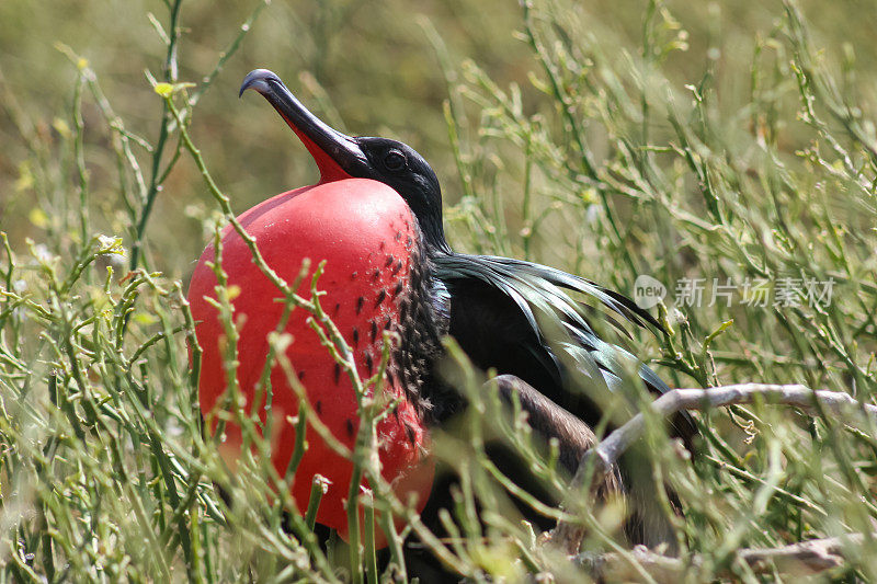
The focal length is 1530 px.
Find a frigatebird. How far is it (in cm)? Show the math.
Location: (487, 299)
Endpoints: (250, 72), (645, 536)
Size in the image = sqrt((645 - 250)**2 + (536 - 72)**2) = 609 px
True size ~ 42.0 cm
Distance from the camera = focal length * true size / size in the image = 1530 * 42.0 / 609 = 105.5 cm
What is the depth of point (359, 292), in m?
0.98
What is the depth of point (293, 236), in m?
0.98
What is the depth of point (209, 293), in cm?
97.7
